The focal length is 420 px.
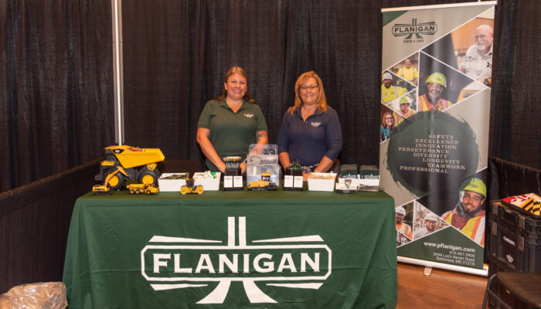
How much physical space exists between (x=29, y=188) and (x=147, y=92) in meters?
1.86

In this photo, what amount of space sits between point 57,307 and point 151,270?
17.9 inches

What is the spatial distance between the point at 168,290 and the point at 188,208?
0.45 metres

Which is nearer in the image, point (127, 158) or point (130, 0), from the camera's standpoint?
point (127, 158)

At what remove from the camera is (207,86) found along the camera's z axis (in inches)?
151

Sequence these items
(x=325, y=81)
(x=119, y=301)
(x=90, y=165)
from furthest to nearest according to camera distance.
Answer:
(x=325, y=81) > (x=90, y=165) > (x=119, y=301)

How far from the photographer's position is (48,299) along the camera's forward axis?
196cm

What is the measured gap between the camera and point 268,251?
7.20 ft

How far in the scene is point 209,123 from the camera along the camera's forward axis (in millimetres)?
3021

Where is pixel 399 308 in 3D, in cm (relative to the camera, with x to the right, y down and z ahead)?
(81, 97, 262)

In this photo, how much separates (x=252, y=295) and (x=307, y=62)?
7.38ft

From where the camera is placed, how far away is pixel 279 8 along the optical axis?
372cm

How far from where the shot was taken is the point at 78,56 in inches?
152

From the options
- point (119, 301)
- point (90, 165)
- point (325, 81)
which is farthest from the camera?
point (325, 81)

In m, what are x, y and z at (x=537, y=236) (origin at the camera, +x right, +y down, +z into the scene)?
(1.45, 0.45, 2.27)

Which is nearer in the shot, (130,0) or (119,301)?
(119,301)

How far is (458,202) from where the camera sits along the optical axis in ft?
10.3

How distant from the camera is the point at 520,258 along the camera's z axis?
7.82ft

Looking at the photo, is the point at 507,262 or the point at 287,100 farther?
the point at 287,100

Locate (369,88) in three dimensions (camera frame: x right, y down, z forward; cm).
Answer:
(88, -58, 370)

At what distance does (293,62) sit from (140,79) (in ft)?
4.61

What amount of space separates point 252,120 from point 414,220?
1500 millimetres

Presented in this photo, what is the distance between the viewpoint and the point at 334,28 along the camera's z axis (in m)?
3.70
